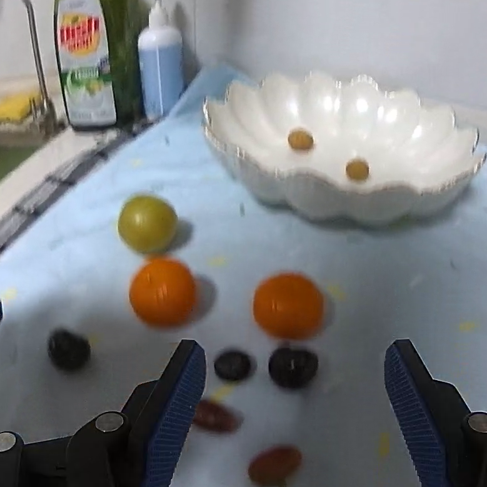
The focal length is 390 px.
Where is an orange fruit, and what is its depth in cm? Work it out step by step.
Pixel: (162, 287)
Edges: (162, 257), (162, 326)
Span in the image = 326 − 257 = 69 px
Physical span ≈ 4.3 cm
Distance = focal length × physical span / span in the image = 390 × 4.3 / 69 = 24.3 cm
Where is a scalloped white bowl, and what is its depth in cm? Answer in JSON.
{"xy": [422, 160], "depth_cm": 40.7}
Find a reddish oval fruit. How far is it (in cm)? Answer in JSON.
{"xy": [270, 468], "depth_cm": 16.8}
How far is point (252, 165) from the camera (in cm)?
28.3
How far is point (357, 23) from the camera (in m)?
0.434
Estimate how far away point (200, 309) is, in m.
0.255
